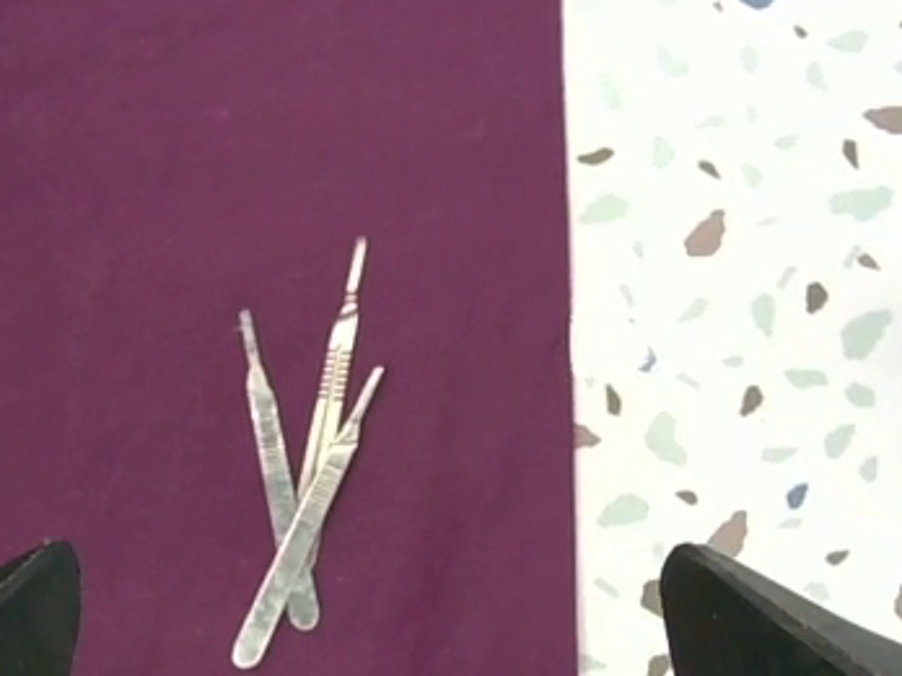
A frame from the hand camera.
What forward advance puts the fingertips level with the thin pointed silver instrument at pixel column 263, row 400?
about 18.6 centimeters
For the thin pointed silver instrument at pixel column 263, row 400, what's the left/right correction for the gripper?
left by 4.4 centimeters
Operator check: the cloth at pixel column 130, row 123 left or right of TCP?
left
